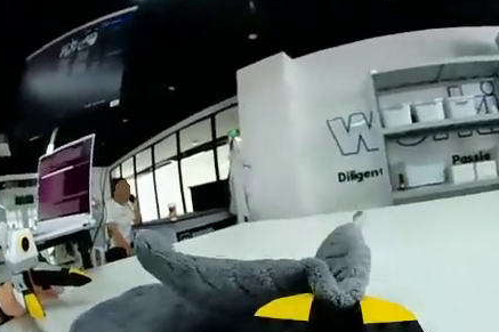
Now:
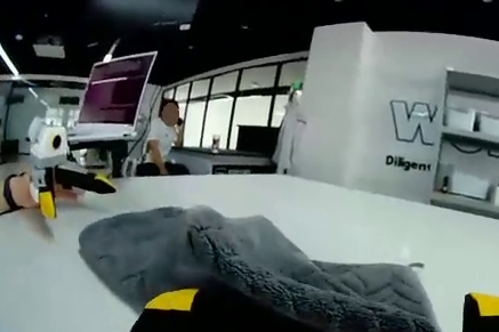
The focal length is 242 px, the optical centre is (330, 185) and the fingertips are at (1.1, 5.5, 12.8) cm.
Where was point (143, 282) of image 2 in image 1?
out of view
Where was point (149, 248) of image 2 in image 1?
[137, 325]
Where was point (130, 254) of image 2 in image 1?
out of view
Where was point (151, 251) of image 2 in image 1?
[141, 327]
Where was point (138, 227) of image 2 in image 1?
[121, 310]
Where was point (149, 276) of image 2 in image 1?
out of view
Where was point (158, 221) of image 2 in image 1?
[137, 301]
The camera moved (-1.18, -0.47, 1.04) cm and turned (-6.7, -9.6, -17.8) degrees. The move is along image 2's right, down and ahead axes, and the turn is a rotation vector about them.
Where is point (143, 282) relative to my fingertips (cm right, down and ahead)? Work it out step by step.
Same point in image 1: out of view, so can't triangulate
Depth by eye ≈ 13.6 cm
Right of the camera ≈ -14.7 cm
Down from the camera ≈ 7.7 cm
From the fingertips = (right, down, depth) - fingertips = (-14.7, 7.7, 13.6) - (1.1, 5.5, 12.8) = (-15.8, 2.2, 0.8) cm
Would the fingertips close on that exact spot? no
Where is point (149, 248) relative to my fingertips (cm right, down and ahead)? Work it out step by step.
Same point in image 1: (137, 325)
Lens distortion: too large to triangulate
Depth by eye ≈ 18.4 cm
Right of the camera ≈ -18.0 cm
Down from the camera ≈ 6.2 cm
From the fingertips = (right, down, depth) - fingertips = (-18.0, 6.2, 18.4) - (1.1, 5.5, 12.8) = (-19.1, 0.7, 5.6) cm
Would the fingertips close on that exact spot? no
